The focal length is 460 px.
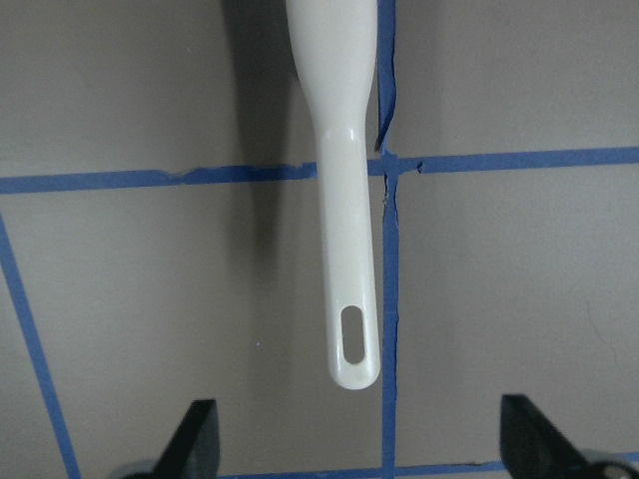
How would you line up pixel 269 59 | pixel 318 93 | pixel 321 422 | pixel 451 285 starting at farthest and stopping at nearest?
pixel 321 422 → pixel 451 285 → pixel 269 59 → pixel 318 93

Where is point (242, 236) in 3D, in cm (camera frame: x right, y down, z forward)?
(-4.8, -0.3, 28.3)

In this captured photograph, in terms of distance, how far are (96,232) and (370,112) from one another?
178 millimetres

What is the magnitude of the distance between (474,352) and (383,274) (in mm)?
88

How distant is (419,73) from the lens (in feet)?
0.820

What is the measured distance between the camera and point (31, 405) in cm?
32.7

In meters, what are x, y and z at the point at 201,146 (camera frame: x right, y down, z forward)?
(-0.068, -0.054, 0.263)

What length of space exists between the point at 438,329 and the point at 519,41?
0.587 feet

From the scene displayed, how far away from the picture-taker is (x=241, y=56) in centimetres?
24.6

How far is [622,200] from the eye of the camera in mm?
277

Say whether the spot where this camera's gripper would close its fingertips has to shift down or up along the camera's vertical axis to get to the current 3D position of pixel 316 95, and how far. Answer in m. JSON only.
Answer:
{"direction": "up", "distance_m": 0.120}

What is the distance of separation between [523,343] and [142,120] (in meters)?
0.279

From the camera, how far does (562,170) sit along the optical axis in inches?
10.63

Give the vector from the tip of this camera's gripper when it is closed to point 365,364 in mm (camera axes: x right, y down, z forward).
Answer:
(8, -2, 49)

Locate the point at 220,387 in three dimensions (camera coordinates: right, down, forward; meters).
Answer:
(-0.070, 0.102, 0.323)

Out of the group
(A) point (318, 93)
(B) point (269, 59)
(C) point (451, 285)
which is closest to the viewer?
(A) point (318, 93)

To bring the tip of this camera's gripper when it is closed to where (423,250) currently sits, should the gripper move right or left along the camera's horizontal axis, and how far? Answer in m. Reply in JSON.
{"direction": "right", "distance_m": 0.052}

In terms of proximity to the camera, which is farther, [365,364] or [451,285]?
[451,285]

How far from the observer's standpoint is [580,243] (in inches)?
11.31

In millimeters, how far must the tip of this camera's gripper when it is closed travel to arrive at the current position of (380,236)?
140

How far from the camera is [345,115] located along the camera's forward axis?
0.647 ft

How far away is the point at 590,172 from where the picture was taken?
271 mm

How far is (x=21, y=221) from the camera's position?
0.277m

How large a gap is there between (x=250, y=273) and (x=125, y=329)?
9.4 centimetres

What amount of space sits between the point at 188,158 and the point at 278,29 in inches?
3.39

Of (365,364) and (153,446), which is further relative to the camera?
(153,446)

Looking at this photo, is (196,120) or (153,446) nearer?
(196,120)
